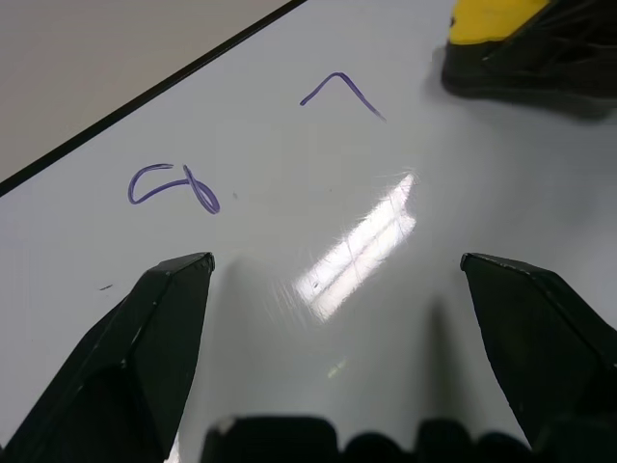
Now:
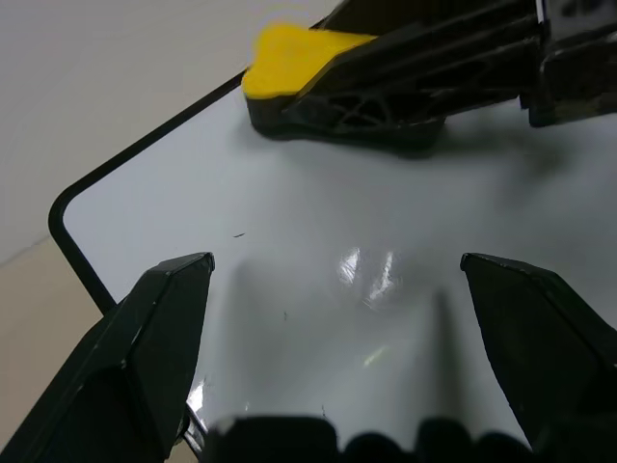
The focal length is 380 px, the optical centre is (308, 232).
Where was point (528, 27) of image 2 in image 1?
moved
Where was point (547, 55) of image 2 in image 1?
moved
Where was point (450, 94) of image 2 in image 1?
moved
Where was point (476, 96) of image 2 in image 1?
moved
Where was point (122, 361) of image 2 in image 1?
on the gripper
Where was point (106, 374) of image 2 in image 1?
on the gripper
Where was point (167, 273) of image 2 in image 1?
on the gripper
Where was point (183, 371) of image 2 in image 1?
on the gripper
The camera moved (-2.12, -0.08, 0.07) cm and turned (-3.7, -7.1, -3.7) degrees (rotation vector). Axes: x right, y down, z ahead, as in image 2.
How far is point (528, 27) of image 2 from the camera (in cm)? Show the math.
Match in image 1: it moved, so can't triangulate
Estimated depth: about 8.6 cm
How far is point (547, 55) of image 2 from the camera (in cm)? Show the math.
Match in image 1: it moved, so can't triangulate
Estimated depth: about 8.9 cm
